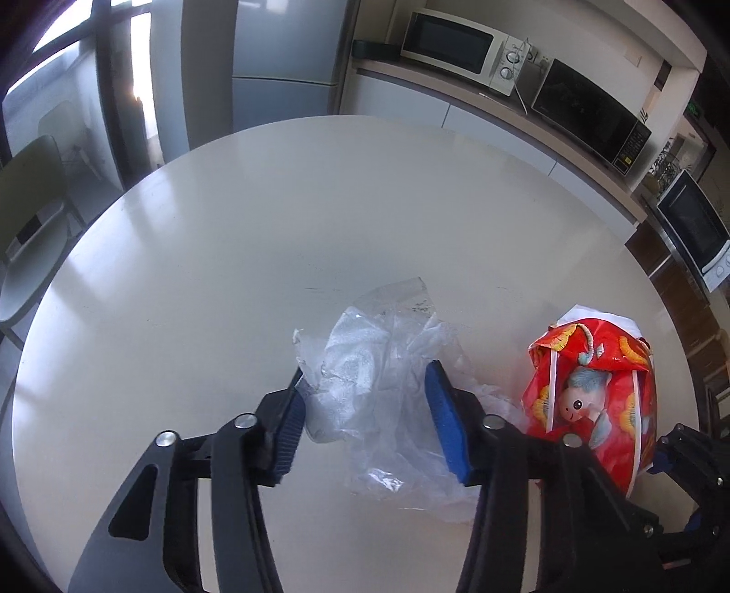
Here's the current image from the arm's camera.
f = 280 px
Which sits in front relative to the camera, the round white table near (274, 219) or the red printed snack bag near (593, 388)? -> The red printed snack bag, I think.
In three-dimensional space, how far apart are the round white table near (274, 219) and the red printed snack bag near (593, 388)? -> 20.7cm or so.
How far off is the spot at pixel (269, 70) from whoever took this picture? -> I'd say 72.5cm.
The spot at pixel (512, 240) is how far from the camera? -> 21.5cm or so.
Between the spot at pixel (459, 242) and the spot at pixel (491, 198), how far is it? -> About 10.1cm apart.
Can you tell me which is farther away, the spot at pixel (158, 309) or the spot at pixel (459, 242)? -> The spot at pixel (459, 242), by depth.
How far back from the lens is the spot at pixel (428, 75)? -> About 66.9cm.
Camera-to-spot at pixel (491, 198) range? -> Its depth is about 25.2cm.
